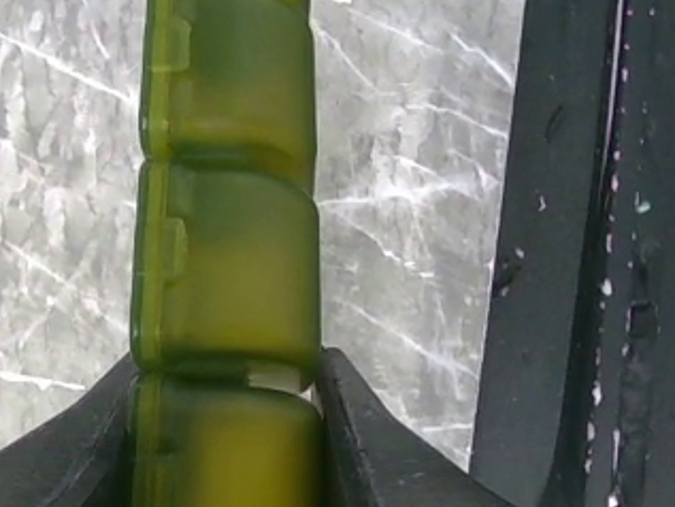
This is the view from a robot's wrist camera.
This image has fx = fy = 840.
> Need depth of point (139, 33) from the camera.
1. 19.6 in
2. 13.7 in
2.
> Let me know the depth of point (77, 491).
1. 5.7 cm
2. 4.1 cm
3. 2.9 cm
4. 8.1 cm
4.
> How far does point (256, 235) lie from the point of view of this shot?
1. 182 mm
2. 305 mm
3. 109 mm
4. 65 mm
3.
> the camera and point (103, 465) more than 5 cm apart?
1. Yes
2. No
1.
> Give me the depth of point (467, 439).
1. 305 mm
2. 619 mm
1.
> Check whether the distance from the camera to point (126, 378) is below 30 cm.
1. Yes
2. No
1.
